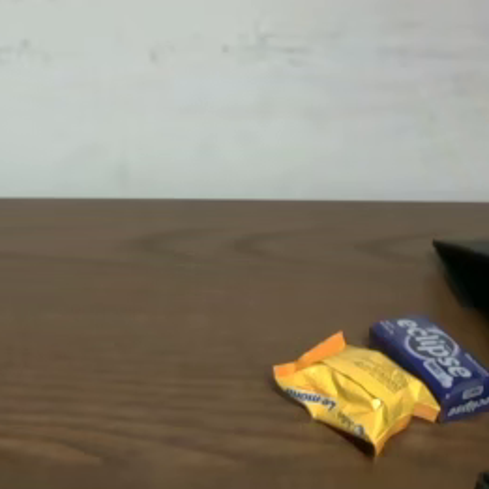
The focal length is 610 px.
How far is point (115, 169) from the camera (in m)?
0.605
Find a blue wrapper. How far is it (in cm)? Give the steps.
Position in the image: (413, 341)
Endpoints: (396, 318), (478, 410)
Span in pixels = sqrt((478 - 396)^2 + (410 - 318)^2) = 123 px
True span ≈ 7.2 cm
Distance = focal length * true span / span in pixels = 610 * 7.2 / 123 = 35.7 cm
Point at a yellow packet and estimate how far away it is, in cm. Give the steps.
Position in the image: (351, 386)
Endpoints: (332, 425), (383, 355)
Span in pixels = sqrt((383 - 332)^2 + (425 - 355)^2) = 87 px
True span ≈ 5.0 cm
Distance = focal length * true span / span in pixels = 610 * 5.0 / 87 = 35.1 cm
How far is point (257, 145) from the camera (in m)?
0.589
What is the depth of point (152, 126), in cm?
58.1
